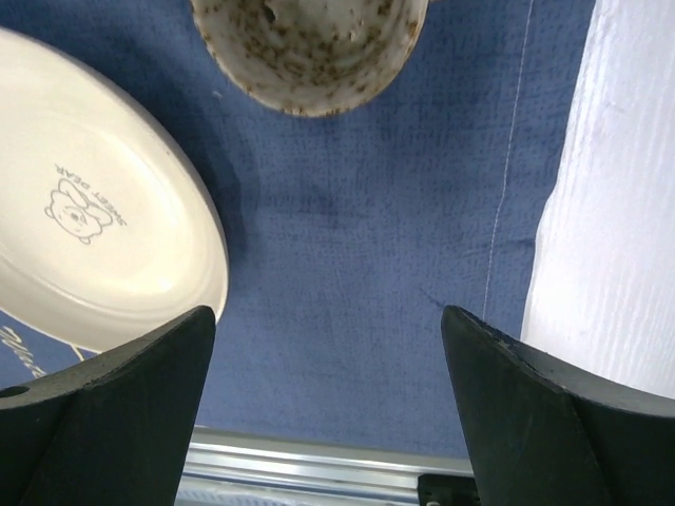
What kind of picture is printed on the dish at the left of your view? A line-drawn cartoon bear
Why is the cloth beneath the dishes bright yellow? It isn't yellow; the cloth is blue.
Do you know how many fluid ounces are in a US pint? 16 fluid ounces
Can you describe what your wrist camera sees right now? I'm looking down at a blue cloth, with an oval cream-colored dish on the left and part of a speckled ceramic vessel at the top. A strip of white textured material runs down the right side, and a metallic edge crosses the bottom. My two dark gripper fingers reach in from the lower corners.
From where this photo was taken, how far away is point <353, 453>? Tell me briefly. 13.9 in, roughly.
